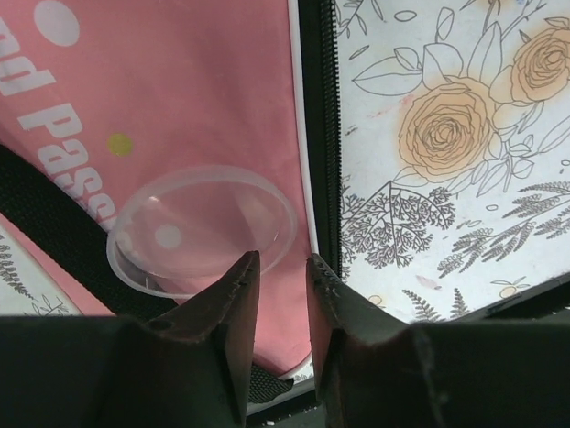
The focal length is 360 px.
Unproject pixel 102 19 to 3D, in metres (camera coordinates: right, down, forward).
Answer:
(-0.053, -0.056, 0.102)

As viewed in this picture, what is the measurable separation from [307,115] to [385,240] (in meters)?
0.076

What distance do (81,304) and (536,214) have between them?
0.207 meters

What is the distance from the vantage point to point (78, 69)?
0.356 feet

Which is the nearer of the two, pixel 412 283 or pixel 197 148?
pixel 197 148

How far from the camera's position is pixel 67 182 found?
125mm

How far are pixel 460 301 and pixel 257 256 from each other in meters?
0.121

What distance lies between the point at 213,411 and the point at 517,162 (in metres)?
0.153

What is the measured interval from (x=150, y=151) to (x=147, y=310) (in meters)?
0.066

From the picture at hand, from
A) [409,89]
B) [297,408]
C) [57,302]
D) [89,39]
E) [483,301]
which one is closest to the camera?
[89,39]

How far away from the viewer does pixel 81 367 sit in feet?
0.103

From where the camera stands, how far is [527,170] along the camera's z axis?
6.05 inches

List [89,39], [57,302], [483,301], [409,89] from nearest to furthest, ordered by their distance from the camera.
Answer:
[89,39], [409,89], [57,302], [483,301]

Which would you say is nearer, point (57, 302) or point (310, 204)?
point (310, 204)

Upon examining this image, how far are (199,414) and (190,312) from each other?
2.7 centimetres

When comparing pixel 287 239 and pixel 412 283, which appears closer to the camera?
pixel 287 239

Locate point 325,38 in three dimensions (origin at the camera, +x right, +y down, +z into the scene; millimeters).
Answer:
(13, -55, 111)

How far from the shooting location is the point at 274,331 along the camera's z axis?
0.164m

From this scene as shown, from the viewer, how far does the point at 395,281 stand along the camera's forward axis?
179 millimetres

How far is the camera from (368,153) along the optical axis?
145 millimetres

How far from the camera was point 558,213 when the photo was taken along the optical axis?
6.55 inches

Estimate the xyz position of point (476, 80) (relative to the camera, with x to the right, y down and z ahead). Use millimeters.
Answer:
(72, -50, 133)

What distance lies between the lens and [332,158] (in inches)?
5.21
